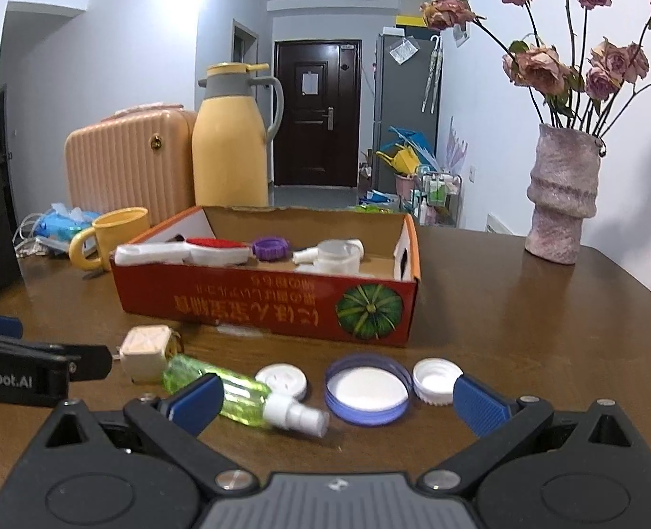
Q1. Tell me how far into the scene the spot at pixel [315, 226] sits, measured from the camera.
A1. 51.9 cm

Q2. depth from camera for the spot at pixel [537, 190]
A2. 52.7 cm

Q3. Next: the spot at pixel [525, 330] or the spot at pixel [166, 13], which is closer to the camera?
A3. The spot at pixel [525, 330]

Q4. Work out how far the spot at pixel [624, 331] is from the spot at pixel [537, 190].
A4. 29.2 cm

